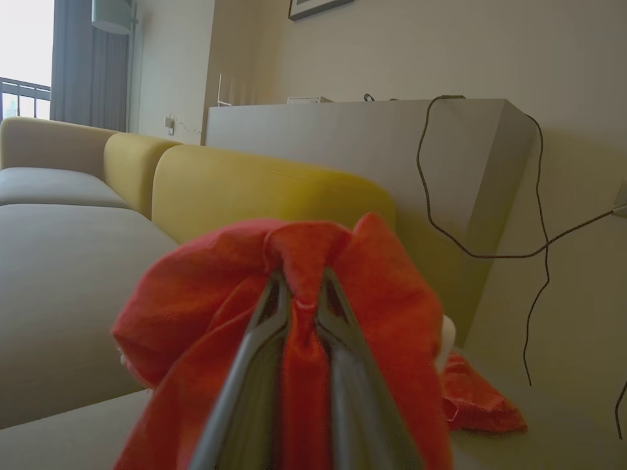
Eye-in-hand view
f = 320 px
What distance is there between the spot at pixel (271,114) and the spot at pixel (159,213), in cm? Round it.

63 centimetres

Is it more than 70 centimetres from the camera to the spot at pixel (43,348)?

No

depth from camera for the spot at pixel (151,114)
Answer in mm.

2464 millimetres

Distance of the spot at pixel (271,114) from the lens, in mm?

1294 millimetres

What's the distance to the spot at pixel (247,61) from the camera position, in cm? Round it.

183 centimetres

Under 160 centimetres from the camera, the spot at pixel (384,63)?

Yes

